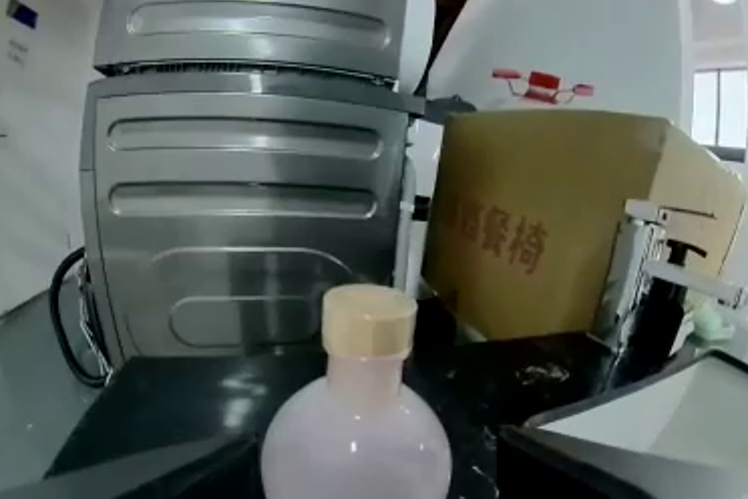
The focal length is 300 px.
Prompt: How wide does the hand have to open to take the pale cap at (368,320)? Give it in cm. No need to be exact.
Response: roughly 3 centimetres

